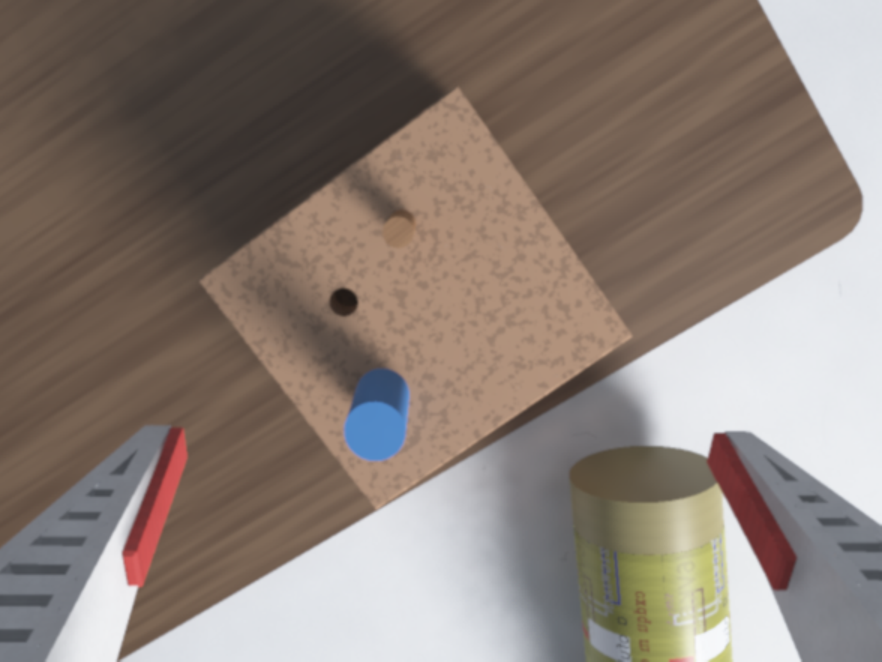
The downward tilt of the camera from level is 78 degrees.
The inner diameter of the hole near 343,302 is 0.7 cm.
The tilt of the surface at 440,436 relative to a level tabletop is 0 degrees.
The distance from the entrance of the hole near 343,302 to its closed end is 1.4 cm.
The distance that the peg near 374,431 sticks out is 2.9 cm.
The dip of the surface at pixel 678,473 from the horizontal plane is 90 degrees.
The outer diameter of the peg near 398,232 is 0.7 cm.
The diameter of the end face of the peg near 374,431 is 1.4 cm.
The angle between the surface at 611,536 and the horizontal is 40 degrees.
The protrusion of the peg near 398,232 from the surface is 2.3 cm.
